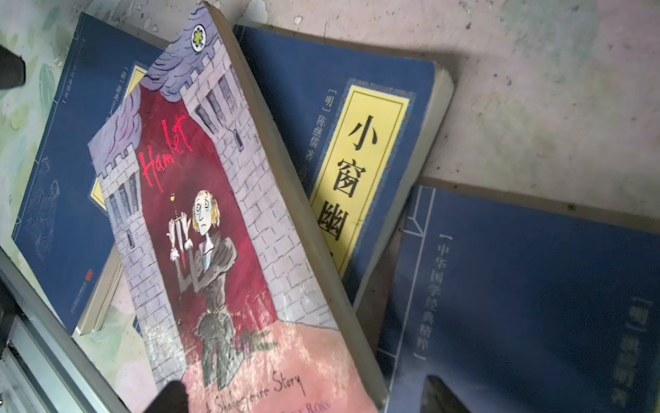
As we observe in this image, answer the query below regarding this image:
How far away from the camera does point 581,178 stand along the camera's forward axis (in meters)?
0.14

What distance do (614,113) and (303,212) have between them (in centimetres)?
12.2

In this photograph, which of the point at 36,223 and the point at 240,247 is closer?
the point at 240,247

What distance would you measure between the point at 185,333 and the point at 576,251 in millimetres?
175

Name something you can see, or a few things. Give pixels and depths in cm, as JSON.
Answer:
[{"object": "grey-and-dark-red book", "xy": [221, 218], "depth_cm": 17.4}, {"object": "navy book", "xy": [552, 327], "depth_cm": 13.6}]

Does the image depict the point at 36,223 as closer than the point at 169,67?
No

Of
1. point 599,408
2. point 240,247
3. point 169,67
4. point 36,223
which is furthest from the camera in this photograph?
point 36,223

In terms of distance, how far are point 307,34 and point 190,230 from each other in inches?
4.58

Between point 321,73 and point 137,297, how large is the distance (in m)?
0.16

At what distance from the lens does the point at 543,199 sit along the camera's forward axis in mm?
147

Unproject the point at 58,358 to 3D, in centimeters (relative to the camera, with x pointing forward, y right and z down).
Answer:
(25.8, -20.7, 10.7)

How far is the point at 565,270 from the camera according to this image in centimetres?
13.4

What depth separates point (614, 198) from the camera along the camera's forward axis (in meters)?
0.14

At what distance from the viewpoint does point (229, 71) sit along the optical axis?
0.17 m

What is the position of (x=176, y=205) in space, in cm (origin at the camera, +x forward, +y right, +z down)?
(19.0, -8.5, 0.0)

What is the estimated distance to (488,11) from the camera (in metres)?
0.16

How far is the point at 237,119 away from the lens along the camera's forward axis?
16.7cm

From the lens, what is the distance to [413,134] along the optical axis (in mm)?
144
